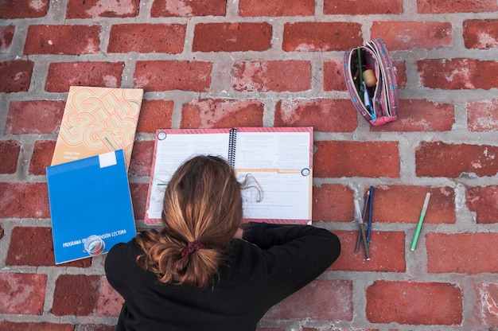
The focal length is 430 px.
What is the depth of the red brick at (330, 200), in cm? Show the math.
Edges: (312, 202), (353, 202)
Actual span ≈ 8.2 cm
Apparent span = 353 - 312 = 41 px
Depth = focal length × actual span / apparent span = 430 × 8.2 / 41 = 86.0 cm
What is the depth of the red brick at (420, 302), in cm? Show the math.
Edges: (366, 302), (462, 304)
Actual span ≈ 18.3 cm
Apparent span = √((462 - 366)² + (304 - 302)²) = 96 px
Depth = focal length × actual span / apparent span = 430 × 18.3 / 96 = 82.0 cm
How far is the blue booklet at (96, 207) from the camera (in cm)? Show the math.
Edges: (75, 160), (91, 256)
Actual span ≈ 21.1 cm
Apparent span = √((91 - 75)² + (256 - 160)²) = 97 px
Depth = focal length × actual span / apparent span = 430 × 21.1 / 97 = 93.5 cm
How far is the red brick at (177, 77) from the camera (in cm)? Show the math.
Edges: (133, 75), (210, 76)
Actual span ≈ 17.9 cm
Apparent span = √((210 - 133)² + (76 - 75)²) = 77 px
Depth = focal length × actual span / apparent span = 430 × 17.9 / 77 = 100.0 cm
